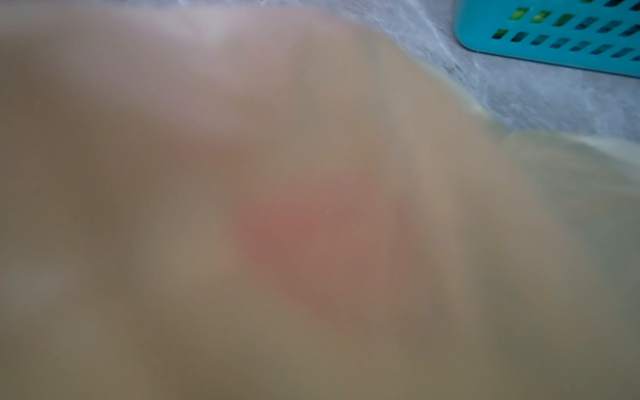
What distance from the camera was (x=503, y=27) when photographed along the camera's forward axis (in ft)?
0.417

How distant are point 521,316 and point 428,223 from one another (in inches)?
2.35

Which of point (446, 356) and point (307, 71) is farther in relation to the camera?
point (307, 71)

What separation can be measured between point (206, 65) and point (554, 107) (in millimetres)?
223

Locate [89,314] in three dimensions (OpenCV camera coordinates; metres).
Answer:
(-0.122, 0.056, 0.121)

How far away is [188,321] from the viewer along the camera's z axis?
0.119 metres

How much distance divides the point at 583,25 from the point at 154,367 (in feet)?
0.878

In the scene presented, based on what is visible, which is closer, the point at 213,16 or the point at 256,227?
the point at 256,227

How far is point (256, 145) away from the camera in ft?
0.464

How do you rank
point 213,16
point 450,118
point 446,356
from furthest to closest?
1. point 213,16
2. point 450,118
3. point 446,356

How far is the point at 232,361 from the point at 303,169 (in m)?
0.093

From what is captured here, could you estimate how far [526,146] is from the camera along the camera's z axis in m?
0.136

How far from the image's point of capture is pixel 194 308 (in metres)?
0.120

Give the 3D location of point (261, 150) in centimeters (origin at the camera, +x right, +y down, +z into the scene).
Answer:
(-3.6, -2.8, 14.1)

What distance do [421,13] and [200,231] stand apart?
197mm

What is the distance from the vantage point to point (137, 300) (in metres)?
0.122

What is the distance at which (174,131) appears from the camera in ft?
0.477

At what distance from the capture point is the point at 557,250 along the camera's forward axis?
0.401 feet

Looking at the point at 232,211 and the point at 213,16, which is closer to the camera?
the point at 232,211

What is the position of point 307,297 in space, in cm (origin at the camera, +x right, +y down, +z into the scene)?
(-0.7, 4.7, 12.0)

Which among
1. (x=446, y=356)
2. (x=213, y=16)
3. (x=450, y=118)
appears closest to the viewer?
(x=446, y=356)

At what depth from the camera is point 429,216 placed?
0.128 m

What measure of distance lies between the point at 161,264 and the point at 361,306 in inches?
4.33
